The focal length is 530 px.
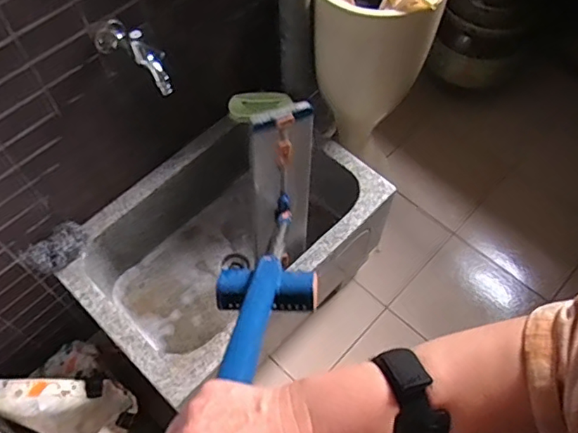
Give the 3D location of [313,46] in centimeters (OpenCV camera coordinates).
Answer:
(4.9, -34.1, 106.3)

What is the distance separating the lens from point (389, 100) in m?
1.232

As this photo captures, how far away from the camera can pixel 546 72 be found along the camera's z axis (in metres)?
1.568

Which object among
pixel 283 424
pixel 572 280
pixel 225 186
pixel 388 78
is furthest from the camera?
pixel 572 280

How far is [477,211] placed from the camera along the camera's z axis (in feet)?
5.152

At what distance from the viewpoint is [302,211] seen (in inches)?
37.51

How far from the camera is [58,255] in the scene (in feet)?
3.135

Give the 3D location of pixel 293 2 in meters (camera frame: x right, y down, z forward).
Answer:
(0.008, -0.386, 0.954)

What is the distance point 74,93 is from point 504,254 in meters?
1.185

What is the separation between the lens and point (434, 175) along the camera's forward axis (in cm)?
160.0

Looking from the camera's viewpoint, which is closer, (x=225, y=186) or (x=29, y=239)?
(x=29, y=239)

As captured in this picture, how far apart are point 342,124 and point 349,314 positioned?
482 millimetres

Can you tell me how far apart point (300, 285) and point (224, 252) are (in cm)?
57.8

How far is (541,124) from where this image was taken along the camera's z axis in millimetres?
1632

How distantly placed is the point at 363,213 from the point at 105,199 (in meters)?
0.507

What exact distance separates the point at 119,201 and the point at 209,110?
0.262 metres

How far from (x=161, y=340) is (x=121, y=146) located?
416 millimetres

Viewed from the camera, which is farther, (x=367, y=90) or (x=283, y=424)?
(x=367, y=90)

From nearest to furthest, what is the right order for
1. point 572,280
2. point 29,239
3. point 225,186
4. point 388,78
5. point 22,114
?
1. point 22,114
2. point 29,239
3. point 388,78
4. point 225,186
5. point 572,280

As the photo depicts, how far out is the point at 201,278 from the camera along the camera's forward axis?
1204 mm

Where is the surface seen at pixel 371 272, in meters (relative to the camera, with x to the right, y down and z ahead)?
(0.220, 0.149, 1.411)

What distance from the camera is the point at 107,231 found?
3.531 feet
